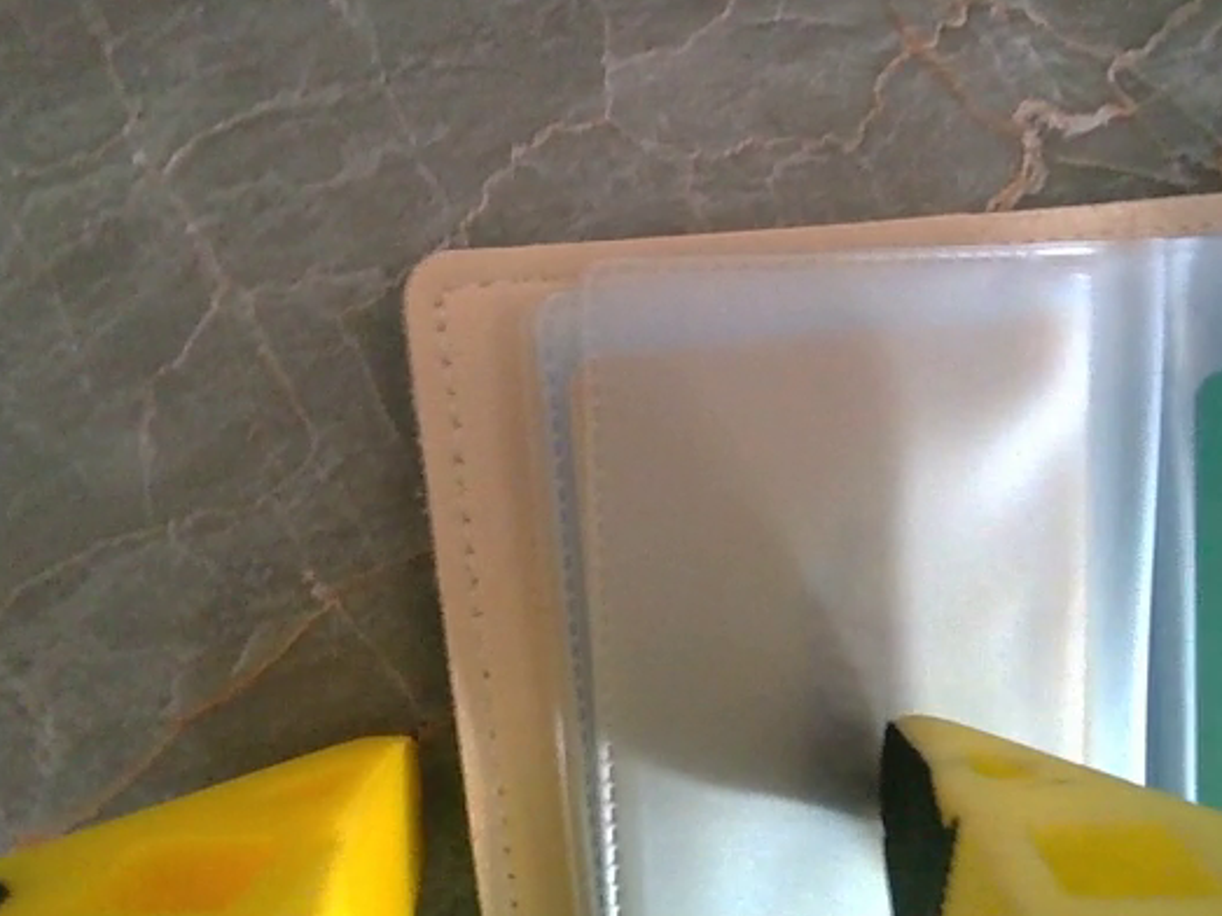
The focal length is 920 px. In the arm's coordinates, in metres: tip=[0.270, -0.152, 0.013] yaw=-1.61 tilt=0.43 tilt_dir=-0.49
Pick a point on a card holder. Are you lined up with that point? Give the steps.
Card holder: at (456, 615)
Spot straight below the gripper: (661, 769)
Offset right in the image ~ -0.020 m
Offset up in the image ~ 0.017 m
Image right, in the arm's axes = (cos(yaw), sin(yaw)) = (cos(-1.61), sin(-1.61)) = (-0.039, -0.999)
Image up, in the arm's axes = (-sin(yaw), cos(yaw)) = (0.999, -0.039)
Move = offset right * image right + offset up * image up = -0.020 * (-0.039, -0.999) + 0.017 * (0.999, -0.039) = (0.018, 0.019) m
Target = tip + move = (0.270, -0.152) + (0.018, 0.019) = (0.288, -0.133) m
Length of the move = sqrt(0.018**2 + 0.019**2) = 0.026 m
Lined up (within 0.02 m)? 0.026 >= 0.02, so no
